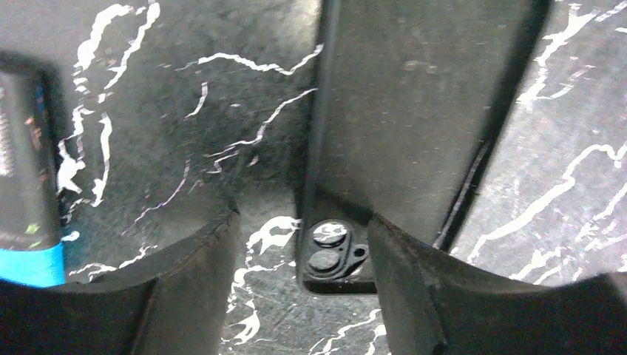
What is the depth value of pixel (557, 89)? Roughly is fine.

13 cm

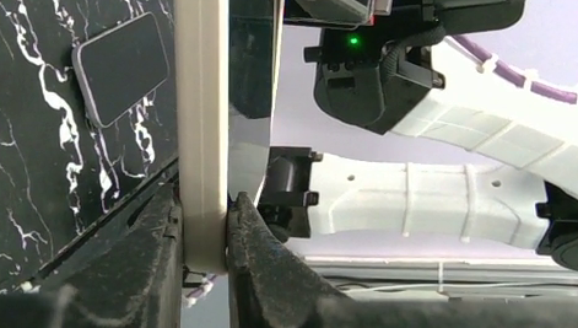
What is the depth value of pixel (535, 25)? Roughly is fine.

68 cm

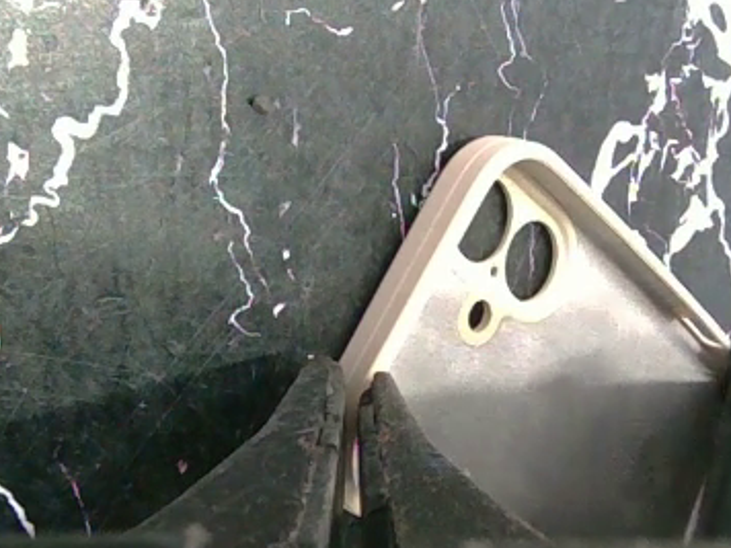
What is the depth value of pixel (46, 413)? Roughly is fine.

12 cm

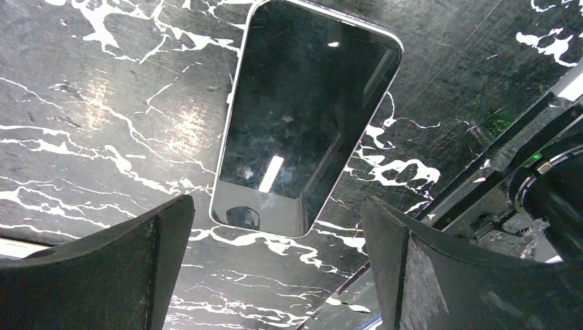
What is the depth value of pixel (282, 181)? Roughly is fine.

19 cm

